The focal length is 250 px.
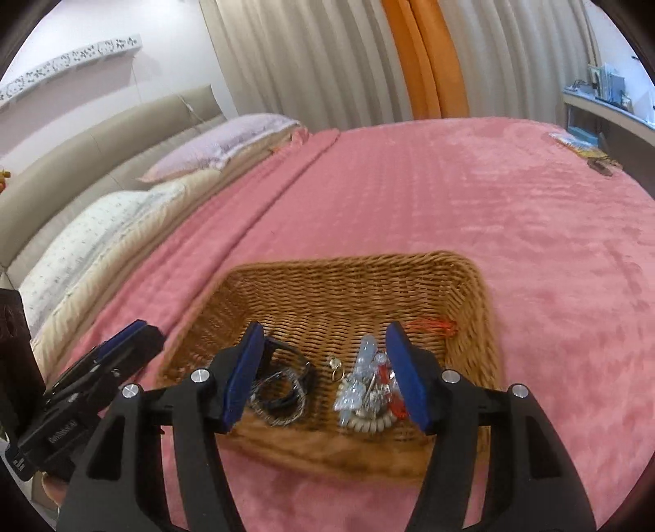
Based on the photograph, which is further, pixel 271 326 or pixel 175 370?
pixel 271 326

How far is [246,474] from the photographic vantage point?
154 millimetres

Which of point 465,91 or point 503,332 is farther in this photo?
point 465,91

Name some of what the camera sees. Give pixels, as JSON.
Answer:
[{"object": "small metal ring charm", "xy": [334, 363]}]

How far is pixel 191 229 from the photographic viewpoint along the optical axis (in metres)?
0.57

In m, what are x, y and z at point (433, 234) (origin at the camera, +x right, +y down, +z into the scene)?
(0.149, -0.044, 0.329)

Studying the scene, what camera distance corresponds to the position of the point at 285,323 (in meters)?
0.28

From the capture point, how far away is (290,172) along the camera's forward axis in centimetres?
74.7

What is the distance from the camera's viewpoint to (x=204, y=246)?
49.9 cm

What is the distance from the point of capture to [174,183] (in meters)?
0.62

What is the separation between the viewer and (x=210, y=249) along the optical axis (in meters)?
0.48

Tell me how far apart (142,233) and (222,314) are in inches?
15.51

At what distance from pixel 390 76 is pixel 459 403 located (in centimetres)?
187.3

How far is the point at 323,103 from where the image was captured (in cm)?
159.7

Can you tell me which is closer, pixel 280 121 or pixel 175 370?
pixel 175 370

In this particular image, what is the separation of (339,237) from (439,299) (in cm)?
20.8

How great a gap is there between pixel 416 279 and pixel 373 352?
8.1 centimetres

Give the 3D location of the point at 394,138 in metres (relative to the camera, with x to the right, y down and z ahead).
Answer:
(0.245, -0.460, 0.808)
